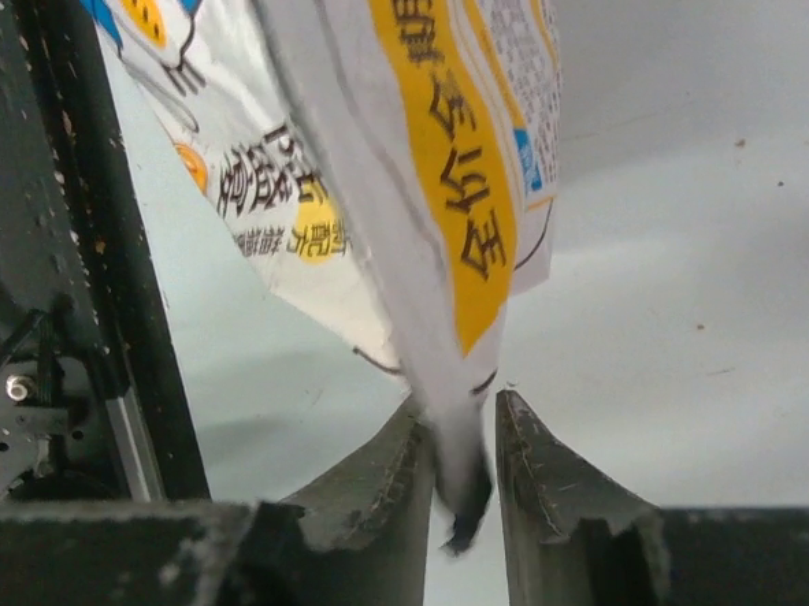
Operator: how much left or right till im lined up with the bag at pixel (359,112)
(Unit: cm) Format: JSON Count right as positive.
Robot: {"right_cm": -2.0}
Operator: Approach-axis distance from fingertips to the bag, please. (Unit: cm) Format: JSON
Robot: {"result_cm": 2.3}
